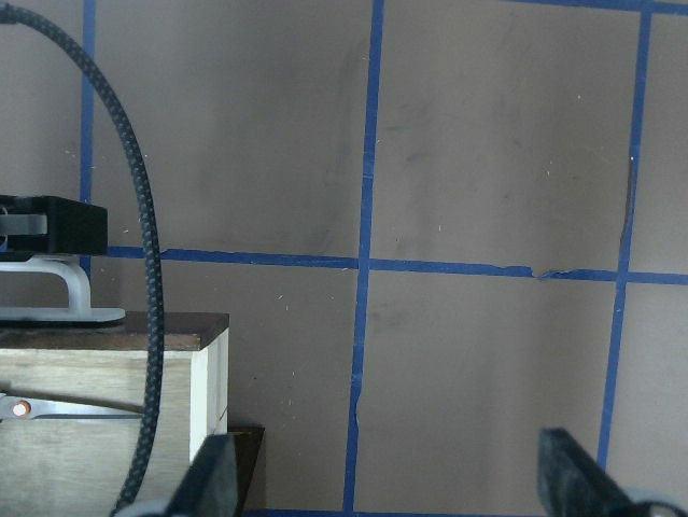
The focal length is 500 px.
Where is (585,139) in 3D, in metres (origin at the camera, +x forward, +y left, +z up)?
(0.445, -0.215, 0.106)

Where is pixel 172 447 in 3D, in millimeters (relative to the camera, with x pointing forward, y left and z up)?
(320, 110, -121)

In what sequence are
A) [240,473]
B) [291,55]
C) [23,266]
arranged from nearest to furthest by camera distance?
[23,266]
[240,473]
[291,55]

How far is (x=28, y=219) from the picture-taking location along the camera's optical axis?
24.4cm

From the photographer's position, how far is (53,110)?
16.76 inches

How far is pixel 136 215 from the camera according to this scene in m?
0.437

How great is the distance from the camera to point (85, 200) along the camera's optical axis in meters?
0.434

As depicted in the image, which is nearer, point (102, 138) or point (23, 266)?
point (23, 266)

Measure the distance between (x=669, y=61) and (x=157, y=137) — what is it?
455 millimetres

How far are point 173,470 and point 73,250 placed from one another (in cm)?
15.4

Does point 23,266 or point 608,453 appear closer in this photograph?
point 23,266

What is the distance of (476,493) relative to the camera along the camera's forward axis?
0.473m

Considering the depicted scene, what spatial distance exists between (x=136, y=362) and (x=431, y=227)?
0.872ft

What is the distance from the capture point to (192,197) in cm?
43.7

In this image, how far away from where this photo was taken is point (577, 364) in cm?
46.5

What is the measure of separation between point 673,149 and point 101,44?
20.06 inches

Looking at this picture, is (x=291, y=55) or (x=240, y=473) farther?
(x=291, y=55)

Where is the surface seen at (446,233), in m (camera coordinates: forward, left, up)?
(0.449, -0.092, 0.023)

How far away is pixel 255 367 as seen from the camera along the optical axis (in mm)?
454

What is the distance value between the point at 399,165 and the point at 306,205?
3.53 inches

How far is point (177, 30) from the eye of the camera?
42.3 centimetres

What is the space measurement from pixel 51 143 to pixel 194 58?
0.143 meters

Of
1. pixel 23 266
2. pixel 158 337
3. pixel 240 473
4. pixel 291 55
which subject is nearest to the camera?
pixel 158 337
